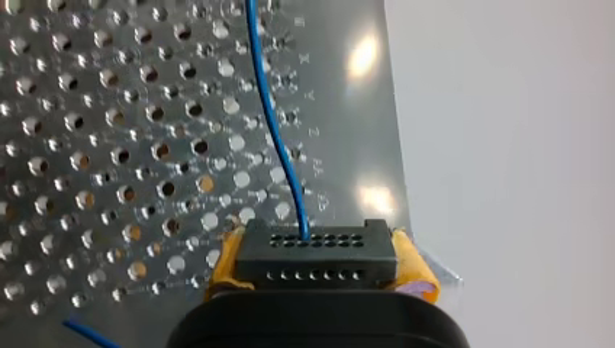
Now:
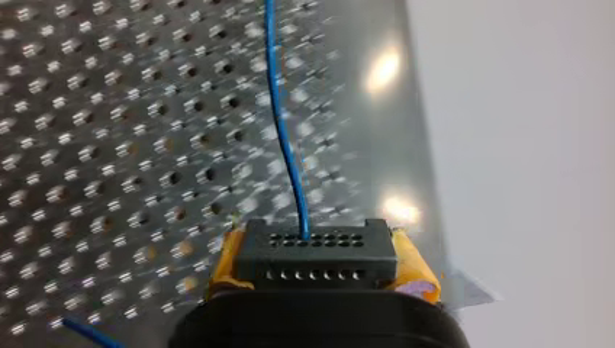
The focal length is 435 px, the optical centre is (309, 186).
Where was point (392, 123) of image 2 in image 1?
[364, 129]
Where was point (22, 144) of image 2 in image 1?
out of view
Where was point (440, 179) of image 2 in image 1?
[414, 184]
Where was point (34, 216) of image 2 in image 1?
out of view
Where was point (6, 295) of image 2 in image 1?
out of view
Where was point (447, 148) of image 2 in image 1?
[421, 153]
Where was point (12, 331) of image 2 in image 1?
out of view
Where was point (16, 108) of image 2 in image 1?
out of view
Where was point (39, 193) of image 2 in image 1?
out of view
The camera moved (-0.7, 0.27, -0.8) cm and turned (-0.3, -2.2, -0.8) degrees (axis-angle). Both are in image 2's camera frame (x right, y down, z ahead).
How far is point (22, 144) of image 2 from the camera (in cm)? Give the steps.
In image 1: out of view, so can't triangulate
Estimated depth ≈ 23.7 cm
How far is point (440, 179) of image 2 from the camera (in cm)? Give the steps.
In image 1: (414, 184)
Lens distortion: small
With the camera's turn undone = (414, 184) rotated by (0.3, 2.2, 0.8) degrees = (432, 183)
Disparity in x = 432 − 440 = -8 px, too small to triangulate
Estimated depth ≈ 27.2 cm
